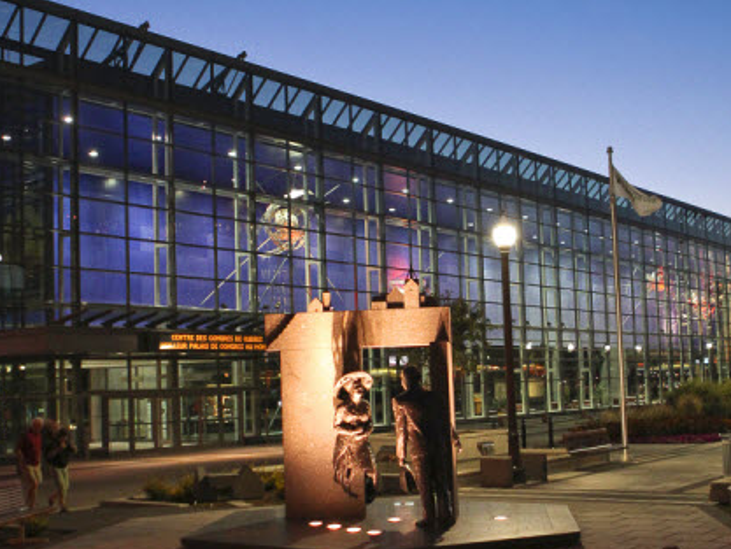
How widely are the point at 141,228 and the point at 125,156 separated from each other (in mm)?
2878

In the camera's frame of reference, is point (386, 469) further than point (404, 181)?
No

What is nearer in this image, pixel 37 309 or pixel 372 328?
pixel 372 328

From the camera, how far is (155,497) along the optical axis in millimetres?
17665

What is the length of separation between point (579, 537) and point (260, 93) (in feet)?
111

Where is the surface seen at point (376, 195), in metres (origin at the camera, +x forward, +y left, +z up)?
(47.34, -0.54, 4.02)

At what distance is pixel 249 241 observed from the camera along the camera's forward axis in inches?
1592

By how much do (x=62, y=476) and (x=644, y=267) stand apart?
191ft

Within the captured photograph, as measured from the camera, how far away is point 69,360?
110 ft

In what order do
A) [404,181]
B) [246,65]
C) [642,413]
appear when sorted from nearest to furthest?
[642,413] < [246,65] < [404,181]

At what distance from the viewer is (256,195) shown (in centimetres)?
4115

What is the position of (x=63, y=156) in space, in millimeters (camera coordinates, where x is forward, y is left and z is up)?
(34505, 11143, 4337)

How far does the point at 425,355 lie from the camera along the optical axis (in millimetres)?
39220

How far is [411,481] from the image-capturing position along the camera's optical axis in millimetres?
11988

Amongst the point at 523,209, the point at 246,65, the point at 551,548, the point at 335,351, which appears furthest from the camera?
the point at 523,209

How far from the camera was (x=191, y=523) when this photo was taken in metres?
14.1

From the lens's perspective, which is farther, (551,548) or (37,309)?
(37,309)

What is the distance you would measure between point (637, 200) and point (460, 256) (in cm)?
2749

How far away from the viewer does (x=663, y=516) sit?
43.1 feet

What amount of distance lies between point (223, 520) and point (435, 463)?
363cm

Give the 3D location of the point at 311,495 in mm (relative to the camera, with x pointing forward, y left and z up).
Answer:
(12556, 739, -3005)

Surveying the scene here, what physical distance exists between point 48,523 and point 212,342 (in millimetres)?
21139

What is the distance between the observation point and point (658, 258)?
70.7 meters
